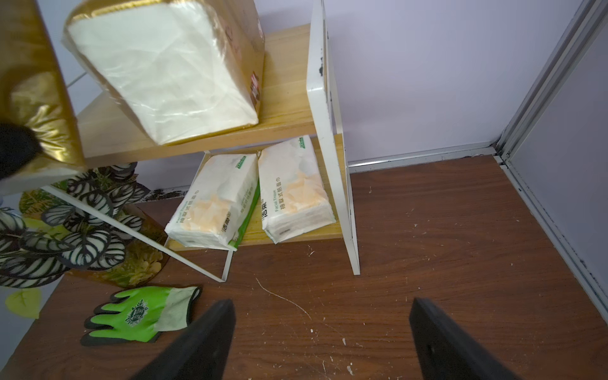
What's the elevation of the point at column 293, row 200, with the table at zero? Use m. roughly 0.234 metres
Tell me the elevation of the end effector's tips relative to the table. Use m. roughly 0.328 metres
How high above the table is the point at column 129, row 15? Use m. roughly 0.418 metres
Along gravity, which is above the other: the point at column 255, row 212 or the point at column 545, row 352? the point at column 255, row 212
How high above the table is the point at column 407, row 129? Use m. roughly 0.082 metres
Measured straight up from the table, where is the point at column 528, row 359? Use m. roughly 0.000 metres
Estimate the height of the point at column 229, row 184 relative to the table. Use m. roughly 0.237 metres
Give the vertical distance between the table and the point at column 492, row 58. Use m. roughly 0.206 metres
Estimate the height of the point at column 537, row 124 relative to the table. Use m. roughly 0.070 metres
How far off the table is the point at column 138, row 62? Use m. roughly 0.400 metres
